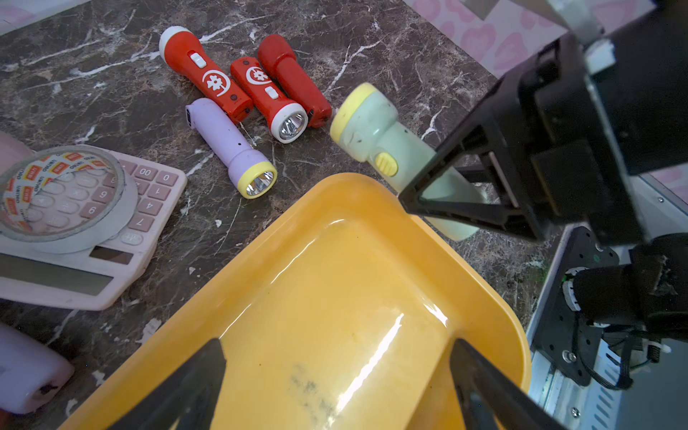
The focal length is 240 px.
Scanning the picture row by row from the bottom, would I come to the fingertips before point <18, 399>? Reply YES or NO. NO.
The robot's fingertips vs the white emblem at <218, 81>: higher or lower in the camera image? Lower.
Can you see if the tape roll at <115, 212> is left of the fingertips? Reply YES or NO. YES.
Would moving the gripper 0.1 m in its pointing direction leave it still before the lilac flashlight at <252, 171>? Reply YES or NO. YES.
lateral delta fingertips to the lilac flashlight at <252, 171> Left 8.7 cm.
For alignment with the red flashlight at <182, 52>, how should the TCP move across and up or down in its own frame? Left 18.2 cm, up 11.8 cm.
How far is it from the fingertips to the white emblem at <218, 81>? 30.9 cm.
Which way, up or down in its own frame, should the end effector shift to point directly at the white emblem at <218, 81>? Up.
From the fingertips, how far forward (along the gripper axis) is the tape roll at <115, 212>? 12.7 cm.
